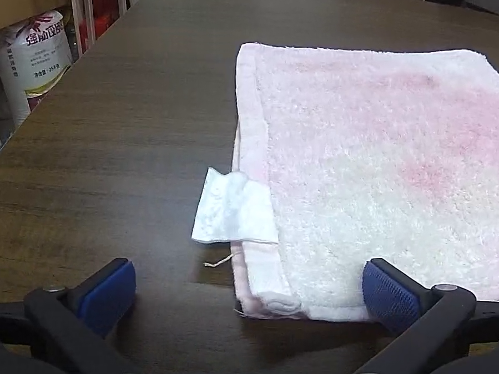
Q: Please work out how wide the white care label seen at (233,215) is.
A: 3.3 cm
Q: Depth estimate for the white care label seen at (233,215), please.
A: 17.4 cm
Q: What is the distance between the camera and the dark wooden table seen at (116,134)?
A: 24.2 cm
